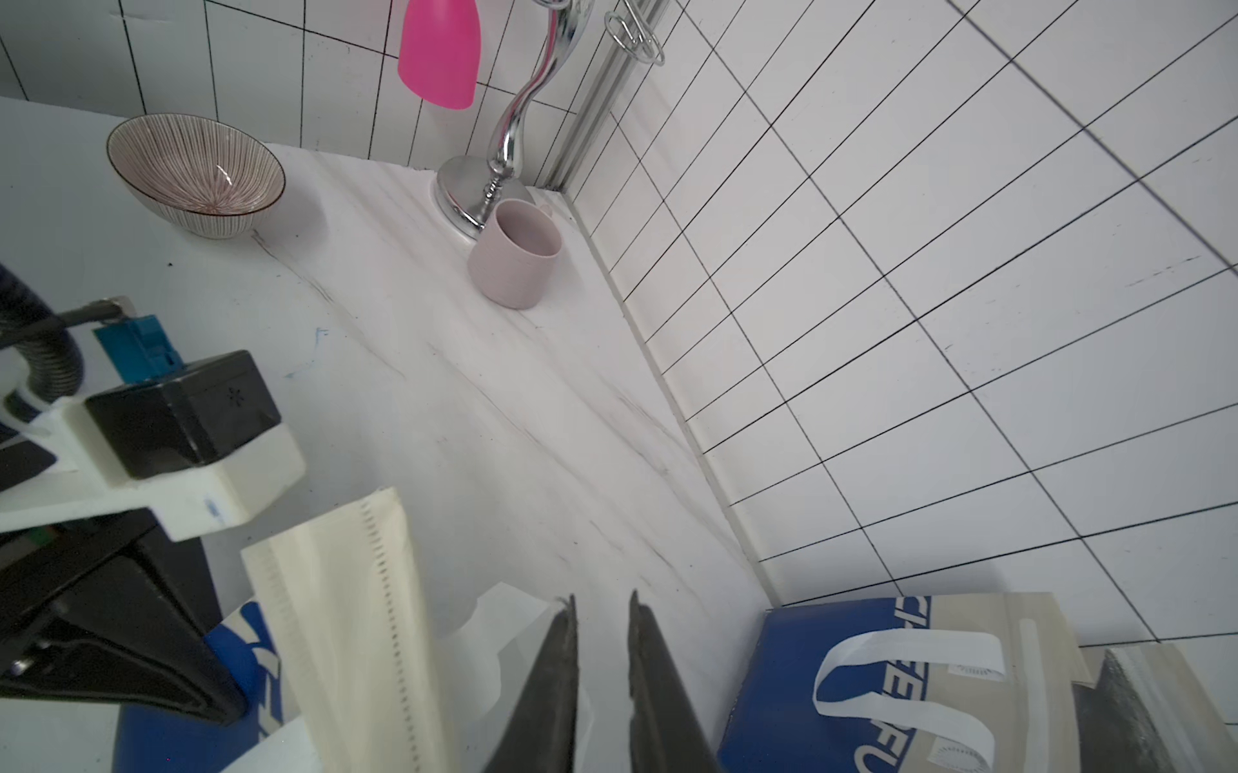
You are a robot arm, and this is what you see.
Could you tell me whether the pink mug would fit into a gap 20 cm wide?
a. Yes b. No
a.
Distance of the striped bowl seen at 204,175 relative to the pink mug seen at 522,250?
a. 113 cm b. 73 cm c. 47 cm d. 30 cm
d.
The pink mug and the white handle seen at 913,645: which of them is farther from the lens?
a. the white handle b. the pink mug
b.
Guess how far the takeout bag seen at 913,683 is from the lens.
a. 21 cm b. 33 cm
b.
